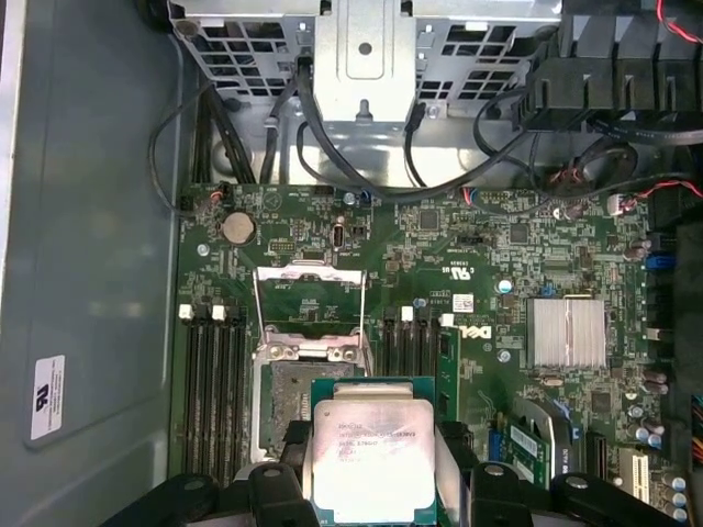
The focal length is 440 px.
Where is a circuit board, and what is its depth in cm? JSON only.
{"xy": [455, 271], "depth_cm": 28.0}
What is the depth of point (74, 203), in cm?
18.0
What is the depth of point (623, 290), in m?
0.276
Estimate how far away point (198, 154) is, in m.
0.301
